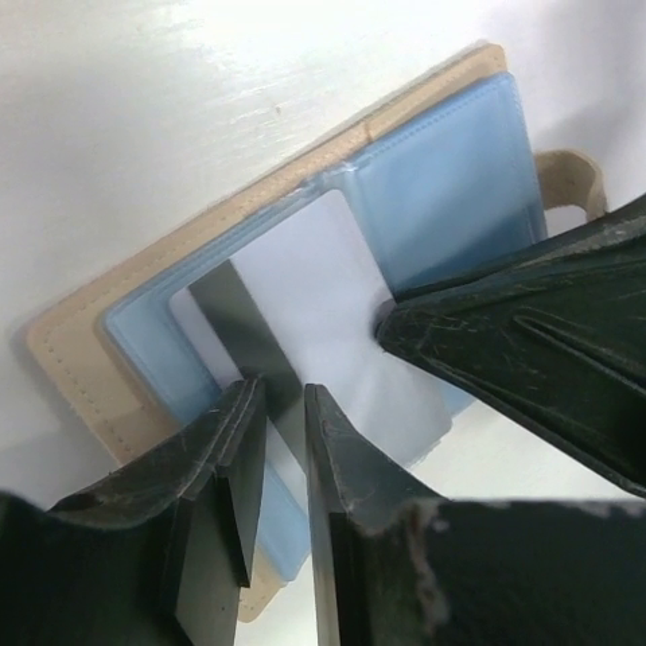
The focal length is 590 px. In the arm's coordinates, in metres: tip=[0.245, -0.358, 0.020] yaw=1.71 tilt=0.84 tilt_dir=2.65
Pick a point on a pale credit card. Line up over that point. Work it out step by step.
Pale credit card: pixel (326, 303)
Going straight down, the gripper lands at: (271, 389)
Gap right in the image ~ 0.017 m
Gap up in the image ~ 0.021 m
Image right, in the arm's axes = (cos(yaw), sin(yaw)) = (cos(1.71), sin(1.71)) = (-0.139, 0.990)
Image up, in the arm's axes = (-sin(yaw), cos(yaw)) = (-0.990, -0.139)
Move = gap right * image right + gap up * image up = 0.017 * (-0.139, 0.990) + 0.021 * (-0.990, -0.139) = (-0.023, 0.014) m
New position = tip + move = (0.245, -0.358) + (-0.023, 0.014) = (0.222, -0.344) m
Distance to move = sqrt((-0.023)**2 + 0.014**2) = 0.027 m
Lined up already (within 0.02 m)? 0.027 >= 0.02, so no
